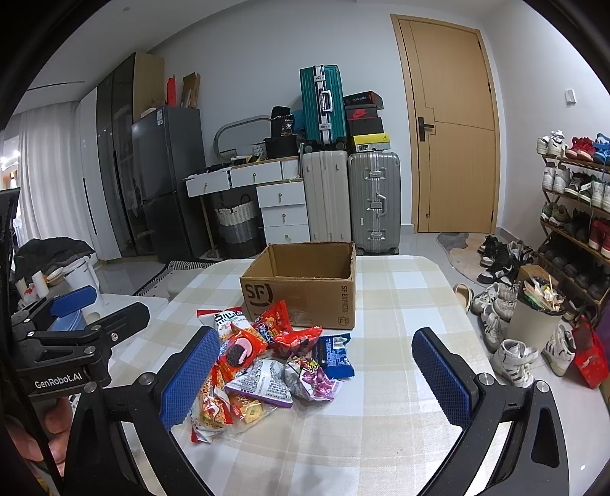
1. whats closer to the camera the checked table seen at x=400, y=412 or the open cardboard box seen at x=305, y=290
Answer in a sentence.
Of the checked table seen at x=400, y=412 and the open cardboard box seen at x=305, y=290, the lower depth value goes to the checked table.
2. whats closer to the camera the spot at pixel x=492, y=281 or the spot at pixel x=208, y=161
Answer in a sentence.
Of the spot at pixel x=492, y=281 and the spot at pixel x=208, y=161, the lower depth value goes to the spot at pixel x=492, y=281.
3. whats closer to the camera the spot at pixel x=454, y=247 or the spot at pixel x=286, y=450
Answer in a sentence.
Of the spot at pixel x=454, y=247 and the spot at pixel x=286, y=450, the lower depth value goes to the spot at pixel x=286, y=450.
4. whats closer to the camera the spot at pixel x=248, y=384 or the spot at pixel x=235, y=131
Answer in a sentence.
Of the spot at pixel x=248, y=384 and the spot at pixel x=235, y=131, the lower depth value goes to the spot at pixel x=248, y=384.
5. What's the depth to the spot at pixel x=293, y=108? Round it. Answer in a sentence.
Measured from the camera, the spot at pixel x=293, y=108 is 2.0 m away.
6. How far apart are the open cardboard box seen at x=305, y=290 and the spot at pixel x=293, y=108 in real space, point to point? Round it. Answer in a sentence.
The open cardboard box seen at x=305, y=290 and the spot at pixel x=293, y=108 sit about 2.3 m from each other.
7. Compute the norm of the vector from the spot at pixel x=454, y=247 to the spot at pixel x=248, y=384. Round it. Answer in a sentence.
The distance from the spot at pixel x=454, y=247 to the spot at pixel x=248, y=384 is 2.3 m.
